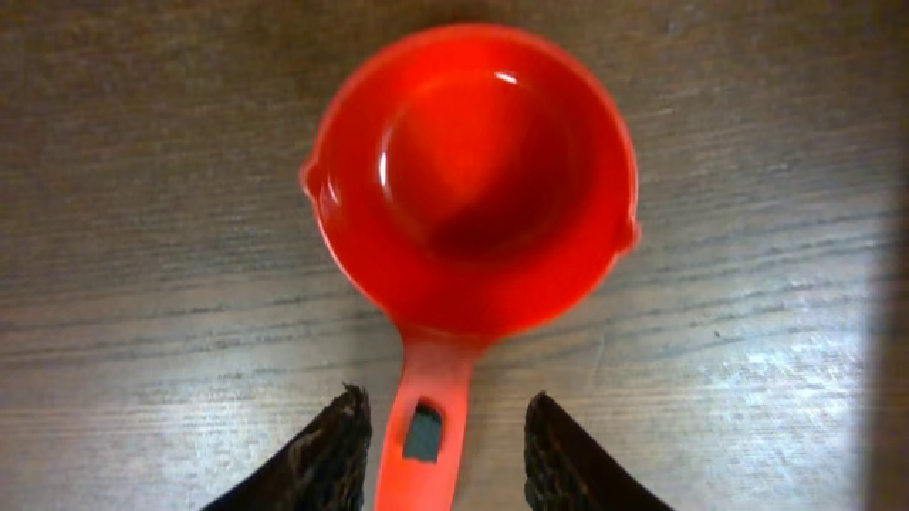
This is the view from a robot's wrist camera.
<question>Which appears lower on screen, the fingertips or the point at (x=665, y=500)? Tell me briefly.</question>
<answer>The point at (x=665, y=500) is lower in the image.</answer>
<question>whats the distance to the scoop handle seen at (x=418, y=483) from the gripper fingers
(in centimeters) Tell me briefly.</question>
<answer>approx 3.8 centimetres</answer>
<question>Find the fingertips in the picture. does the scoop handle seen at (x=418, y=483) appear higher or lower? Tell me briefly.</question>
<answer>The scoop handle seen at (x=418, y=483) is lower in the picture.</answer>
